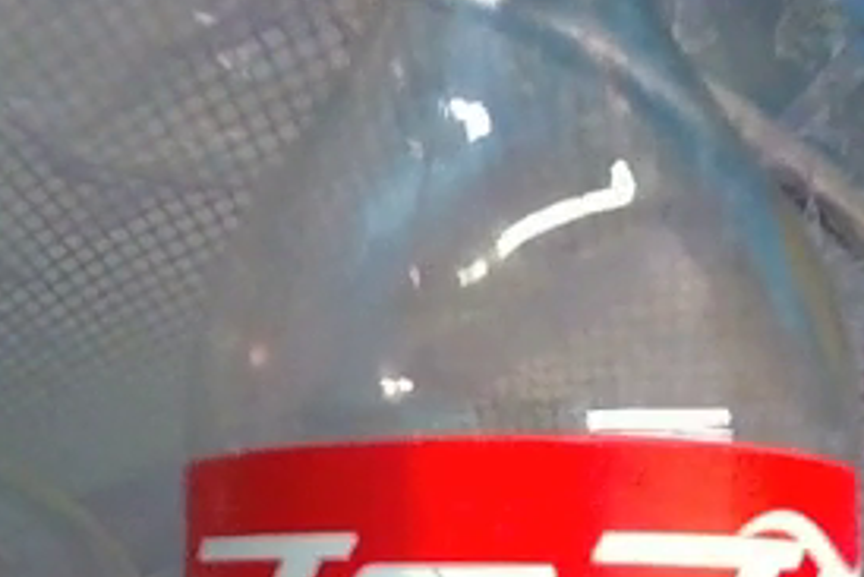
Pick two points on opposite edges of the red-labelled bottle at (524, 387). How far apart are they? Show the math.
True size ≈ 5.4 cm
Endpoints: (196, 390), (852, 386)
Size in pixels = √((852 − 196)² + (390 − 386)²) = 656 px
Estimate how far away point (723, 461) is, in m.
0.088
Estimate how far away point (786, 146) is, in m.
0.148
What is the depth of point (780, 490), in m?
0.089
